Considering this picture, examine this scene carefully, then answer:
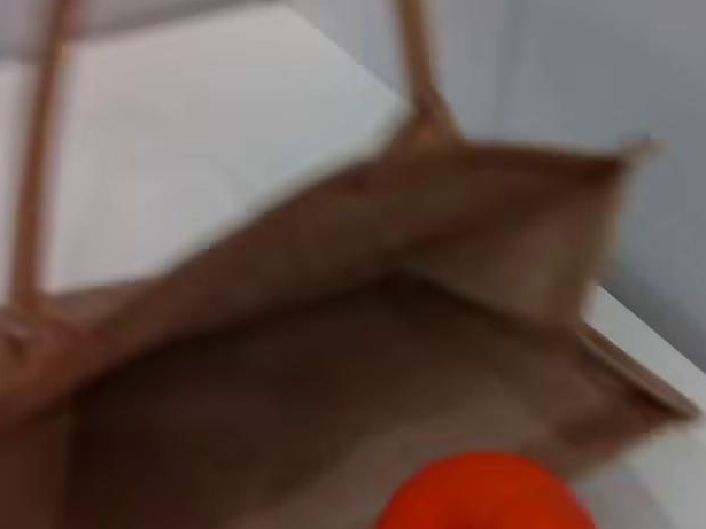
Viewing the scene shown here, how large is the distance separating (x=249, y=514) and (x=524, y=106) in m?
0.369

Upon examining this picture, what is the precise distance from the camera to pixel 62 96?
0.613 metres

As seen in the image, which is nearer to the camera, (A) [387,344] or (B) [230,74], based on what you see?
(A) [387,344]

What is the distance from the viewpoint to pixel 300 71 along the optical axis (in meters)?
0.670

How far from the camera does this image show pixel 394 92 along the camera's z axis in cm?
66.0

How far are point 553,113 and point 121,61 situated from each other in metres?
0.401

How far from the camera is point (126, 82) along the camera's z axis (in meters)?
0.638

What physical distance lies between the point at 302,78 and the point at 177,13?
0.178 meters

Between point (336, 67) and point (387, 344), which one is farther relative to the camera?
point (336, 67)

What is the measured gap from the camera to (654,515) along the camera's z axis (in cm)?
37.0

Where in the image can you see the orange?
(482,499)

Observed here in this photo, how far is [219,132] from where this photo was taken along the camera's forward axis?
1.940 ft

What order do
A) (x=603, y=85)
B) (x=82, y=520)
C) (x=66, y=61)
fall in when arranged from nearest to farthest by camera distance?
1. (x=82, y=520)
2. (x=603, y=85)
3. (x=66, y=61)

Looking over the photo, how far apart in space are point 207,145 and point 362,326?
0.825 feet

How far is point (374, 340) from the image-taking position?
40.2 cm

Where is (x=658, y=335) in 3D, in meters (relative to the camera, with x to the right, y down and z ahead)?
(0.201, 0.047, 0.457)

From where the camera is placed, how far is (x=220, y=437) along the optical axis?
35.7 cm

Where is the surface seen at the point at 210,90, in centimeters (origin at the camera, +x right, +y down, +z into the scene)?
(-12.9, -15.9, 63.7)
